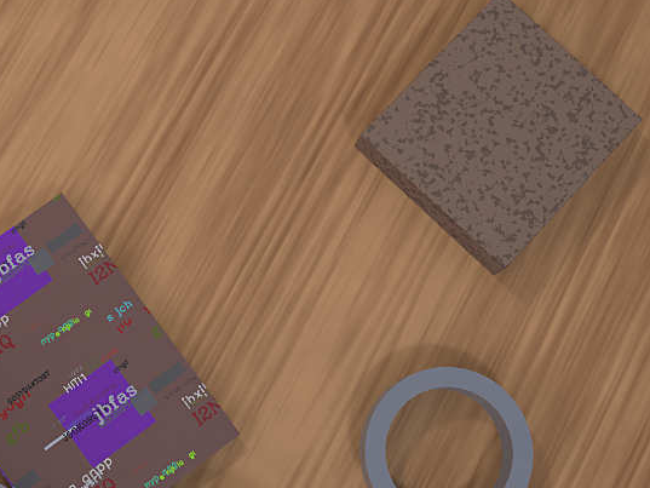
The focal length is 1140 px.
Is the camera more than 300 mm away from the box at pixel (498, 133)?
Yes.
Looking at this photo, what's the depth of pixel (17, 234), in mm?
680 mm.
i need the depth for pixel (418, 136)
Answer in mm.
701 mm.
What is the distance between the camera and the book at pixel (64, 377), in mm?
668 mm.
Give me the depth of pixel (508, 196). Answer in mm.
700 mm.
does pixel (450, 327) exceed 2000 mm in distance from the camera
No.
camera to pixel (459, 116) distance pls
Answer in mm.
706 mm.
